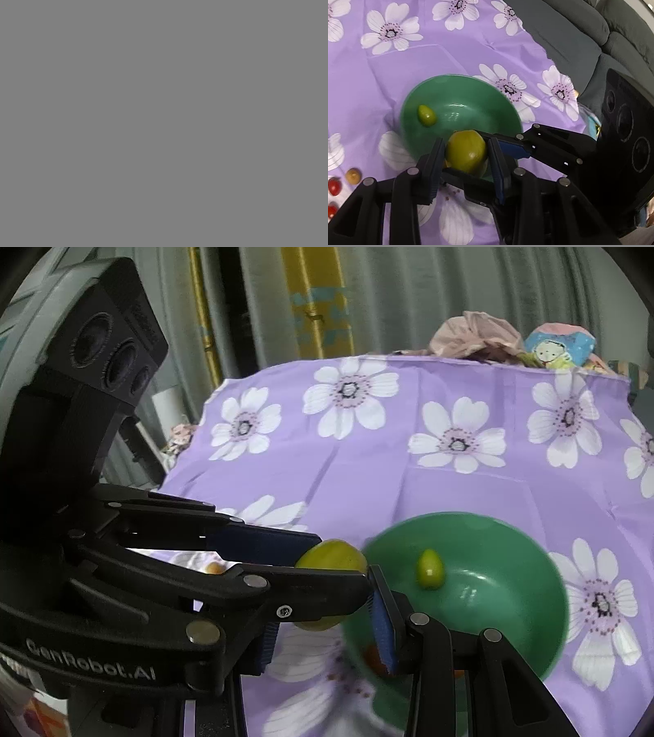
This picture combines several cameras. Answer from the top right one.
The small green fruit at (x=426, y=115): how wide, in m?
0.033
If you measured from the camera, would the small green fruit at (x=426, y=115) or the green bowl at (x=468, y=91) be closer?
small green fruit
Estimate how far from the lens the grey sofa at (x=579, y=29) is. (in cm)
59.1
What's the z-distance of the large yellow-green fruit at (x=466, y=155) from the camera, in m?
0.105
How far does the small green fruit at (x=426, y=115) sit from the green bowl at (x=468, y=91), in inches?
4.0
